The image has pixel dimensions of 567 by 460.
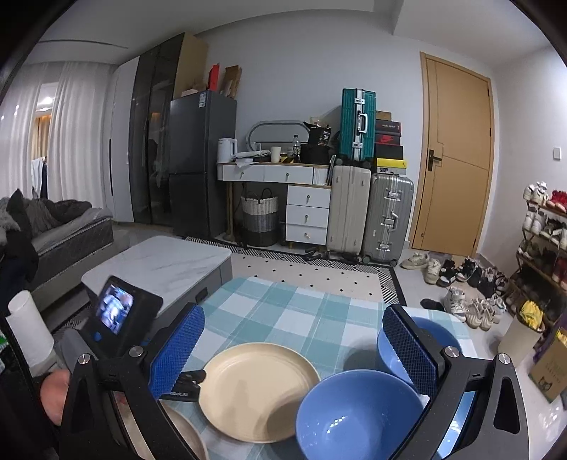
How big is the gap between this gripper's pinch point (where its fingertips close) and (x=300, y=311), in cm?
39.4

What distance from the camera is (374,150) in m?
1.519

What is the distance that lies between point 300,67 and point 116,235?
2.378 metres

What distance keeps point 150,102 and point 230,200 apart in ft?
5.241

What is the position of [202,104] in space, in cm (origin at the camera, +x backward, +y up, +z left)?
(-150.4, 124.4, 79.8)

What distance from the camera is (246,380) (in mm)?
308

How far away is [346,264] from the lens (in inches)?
66.74

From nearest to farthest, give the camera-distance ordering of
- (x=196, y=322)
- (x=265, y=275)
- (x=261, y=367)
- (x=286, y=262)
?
(x=196, y=322), (x=261, y=367), (x=265, y=275), (x=286, y=262)

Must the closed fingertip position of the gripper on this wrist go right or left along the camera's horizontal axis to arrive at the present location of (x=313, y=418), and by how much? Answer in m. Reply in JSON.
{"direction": "right", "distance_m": 0.026}

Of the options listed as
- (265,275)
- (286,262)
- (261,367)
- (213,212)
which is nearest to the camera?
(261,367)

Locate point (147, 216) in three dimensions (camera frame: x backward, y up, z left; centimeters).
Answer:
(-221.2, 35.0, 177.5)

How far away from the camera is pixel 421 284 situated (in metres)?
1.425

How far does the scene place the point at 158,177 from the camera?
6.474ft

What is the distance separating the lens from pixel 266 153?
1.677m

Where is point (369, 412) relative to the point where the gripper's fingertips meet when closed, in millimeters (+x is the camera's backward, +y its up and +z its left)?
(-104, -209, -111)

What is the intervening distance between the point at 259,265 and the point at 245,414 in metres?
1.375

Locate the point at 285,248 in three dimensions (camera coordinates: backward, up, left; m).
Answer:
(-1.926, -0.032, 0.068)

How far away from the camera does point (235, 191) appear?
6.921 ft

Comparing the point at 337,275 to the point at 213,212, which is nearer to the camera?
the point at 337,275

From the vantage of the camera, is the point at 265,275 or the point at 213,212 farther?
the point at 213,212

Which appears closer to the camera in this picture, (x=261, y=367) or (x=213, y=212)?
(x=261, y=367)

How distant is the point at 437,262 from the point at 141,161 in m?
3.198

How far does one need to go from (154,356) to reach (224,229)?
221.0 centimetres

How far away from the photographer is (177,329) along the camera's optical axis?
0.269 feet

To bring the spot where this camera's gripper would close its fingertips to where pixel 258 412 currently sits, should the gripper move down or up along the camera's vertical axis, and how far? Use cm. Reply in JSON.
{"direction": "down", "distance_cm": 21.8}

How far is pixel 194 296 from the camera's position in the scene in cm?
72.9

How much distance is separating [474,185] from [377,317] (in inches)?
88.51
